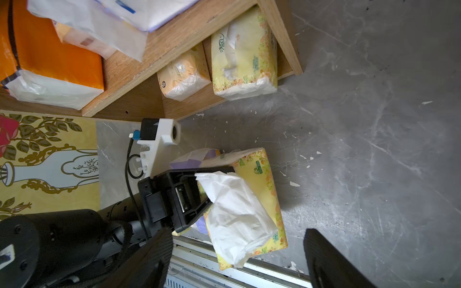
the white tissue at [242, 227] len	91 millimeters
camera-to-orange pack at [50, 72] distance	169 millimeters
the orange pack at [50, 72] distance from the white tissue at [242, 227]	247 millimeters
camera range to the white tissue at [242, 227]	154 millimeters
